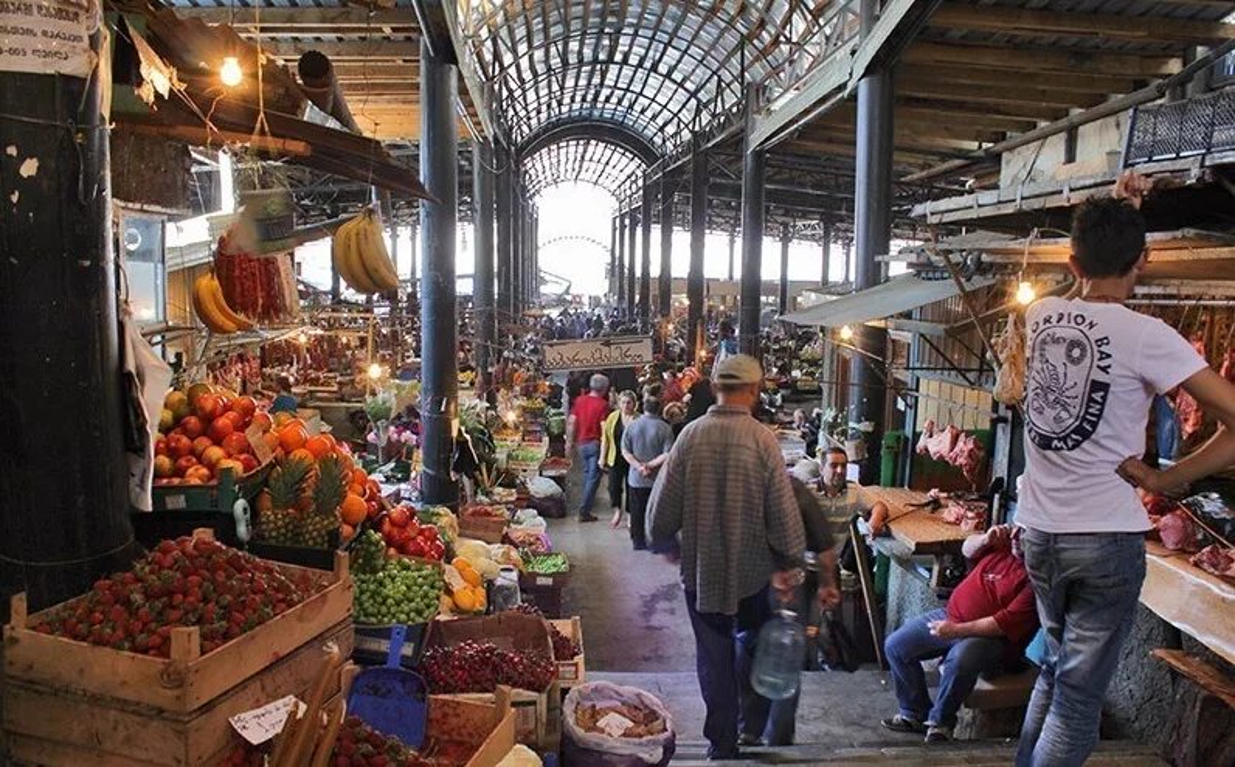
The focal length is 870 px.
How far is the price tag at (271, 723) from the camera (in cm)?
247.5
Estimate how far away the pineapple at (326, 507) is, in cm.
372.7
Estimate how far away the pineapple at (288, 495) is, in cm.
368.2
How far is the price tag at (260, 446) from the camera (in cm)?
396.1
